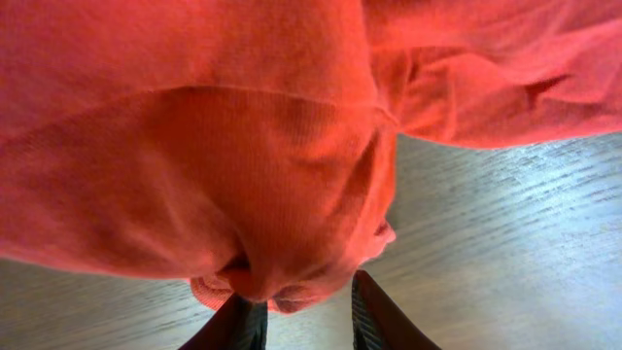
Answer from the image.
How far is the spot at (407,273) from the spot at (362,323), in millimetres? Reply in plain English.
The distance of the spot at (407,273) from the spot at (362,323) is about 98 millimetres.

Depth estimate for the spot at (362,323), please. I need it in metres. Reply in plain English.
The camera is separated from the spot at (362,323) by 0.08 metres.

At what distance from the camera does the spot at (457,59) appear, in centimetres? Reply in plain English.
The camera sees the spot at (457,59) at a depth of 10 centimetres.

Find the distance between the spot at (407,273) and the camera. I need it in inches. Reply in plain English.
From the lens, the spot at (407,273) is about 7 inches away.

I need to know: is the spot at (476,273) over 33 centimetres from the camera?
No

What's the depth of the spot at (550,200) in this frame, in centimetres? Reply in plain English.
In camera coordinates, the spot at (550,200) has a depth of 14 centimetres.

